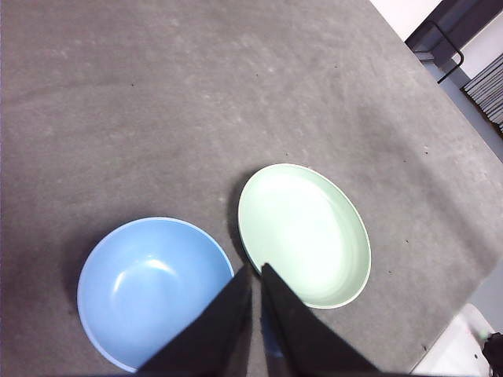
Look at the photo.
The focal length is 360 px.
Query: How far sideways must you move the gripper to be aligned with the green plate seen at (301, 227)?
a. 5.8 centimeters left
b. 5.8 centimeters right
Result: b
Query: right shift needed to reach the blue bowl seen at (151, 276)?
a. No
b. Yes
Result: a
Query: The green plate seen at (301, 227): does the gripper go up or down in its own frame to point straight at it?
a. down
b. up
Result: a
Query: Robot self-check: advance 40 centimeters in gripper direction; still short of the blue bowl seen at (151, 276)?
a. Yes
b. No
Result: b
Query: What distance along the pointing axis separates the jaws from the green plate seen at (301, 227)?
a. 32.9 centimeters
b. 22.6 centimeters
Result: a
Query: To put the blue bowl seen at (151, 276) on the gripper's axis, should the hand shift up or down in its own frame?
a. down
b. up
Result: a
